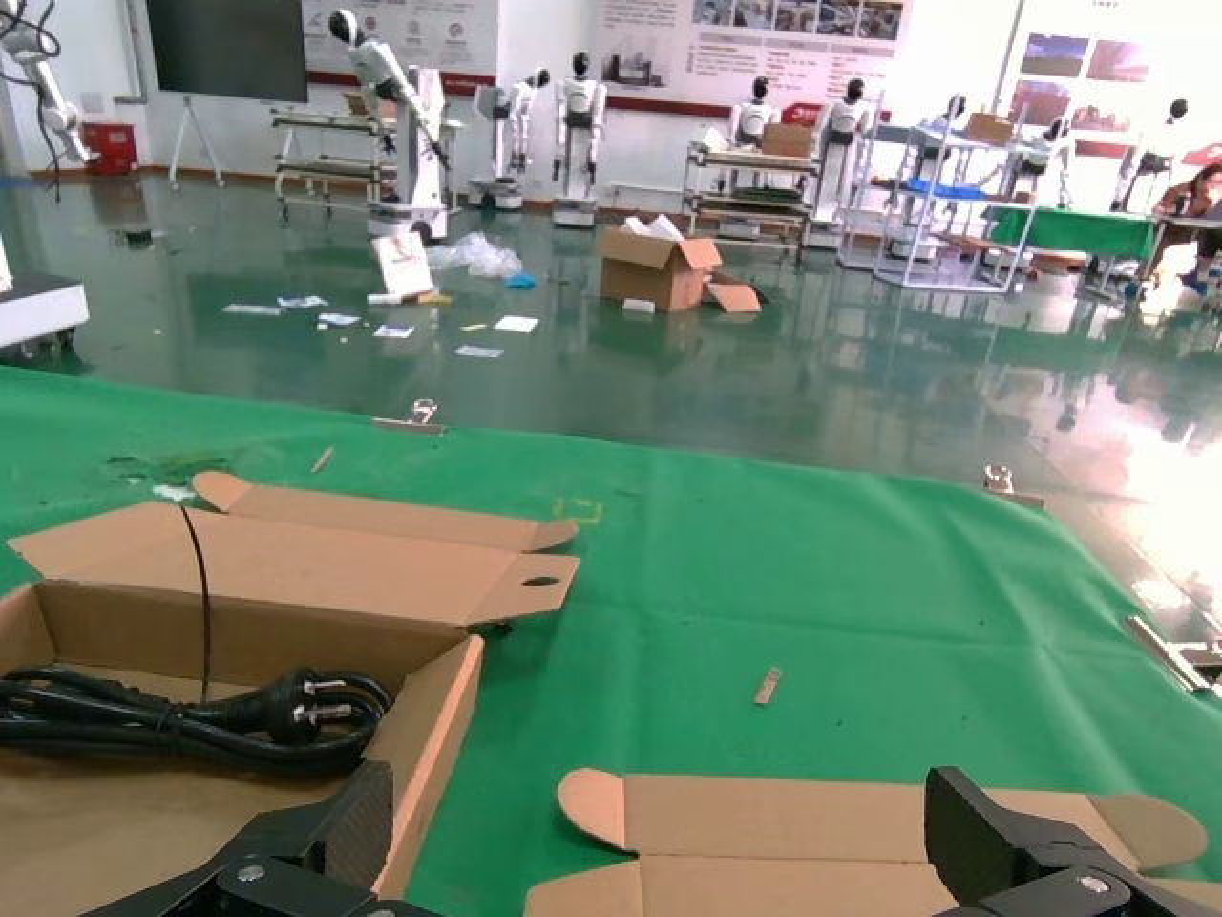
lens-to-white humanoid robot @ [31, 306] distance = 258 cm.
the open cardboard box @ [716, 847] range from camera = 34 cm.
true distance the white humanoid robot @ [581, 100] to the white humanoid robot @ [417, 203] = 153 cm.
